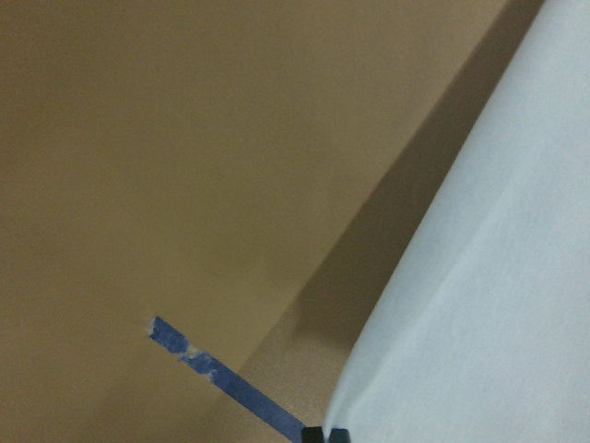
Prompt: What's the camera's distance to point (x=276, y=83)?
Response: Around 6.9 in

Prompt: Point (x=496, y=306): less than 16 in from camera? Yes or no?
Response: Yes

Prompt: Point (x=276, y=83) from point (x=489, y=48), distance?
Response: Around 3.5 in

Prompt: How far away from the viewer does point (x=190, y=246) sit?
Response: Around 7.2 in

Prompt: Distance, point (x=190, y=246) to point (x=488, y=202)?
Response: Around 5.0 in

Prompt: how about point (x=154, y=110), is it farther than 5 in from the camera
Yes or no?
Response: Yes

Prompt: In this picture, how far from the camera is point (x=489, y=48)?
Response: Around 6.9 in

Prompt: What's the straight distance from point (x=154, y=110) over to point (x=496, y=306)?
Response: Around 6.5 in

